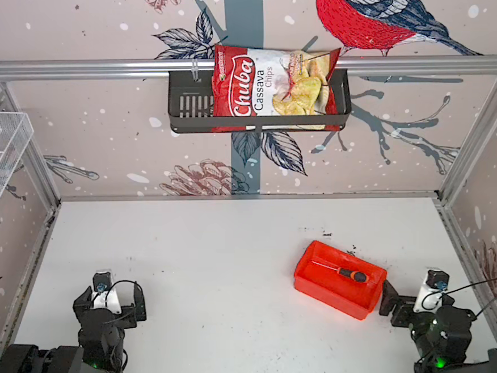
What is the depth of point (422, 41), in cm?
92.7
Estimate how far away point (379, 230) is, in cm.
118.0
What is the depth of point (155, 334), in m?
0.958
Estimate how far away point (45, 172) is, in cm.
120.5
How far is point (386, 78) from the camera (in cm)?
100.6
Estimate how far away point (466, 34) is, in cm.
91.0
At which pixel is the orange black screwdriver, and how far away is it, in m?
(359, 277), 1.024 m
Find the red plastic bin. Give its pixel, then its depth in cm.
(341, 280), 104.6 cm
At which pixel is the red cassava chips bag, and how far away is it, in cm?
(248, 81), 89.2 cm
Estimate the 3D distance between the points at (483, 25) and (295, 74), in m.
0.427
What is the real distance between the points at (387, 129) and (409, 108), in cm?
7.4
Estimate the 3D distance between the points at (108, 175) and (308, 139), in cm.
58.9
